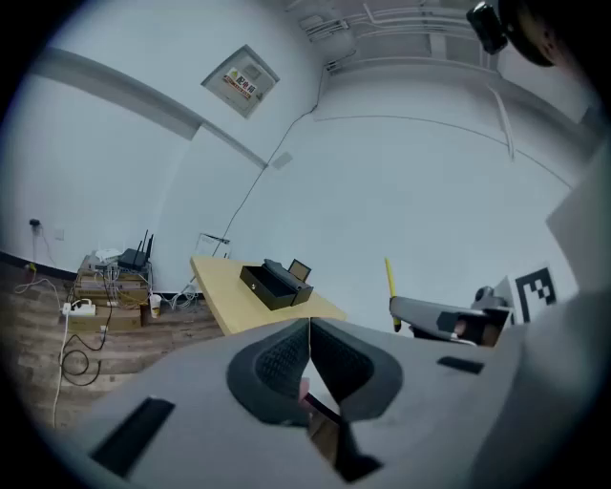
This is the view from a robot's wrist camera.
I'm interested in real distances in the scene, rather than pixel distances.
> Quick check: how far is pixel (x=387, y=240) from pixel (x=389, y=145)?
about 64.8 cm
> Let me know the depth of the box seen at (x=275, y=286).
about 62.6 cm
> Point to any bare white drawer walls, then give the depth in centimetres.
bare white drawer walls not found
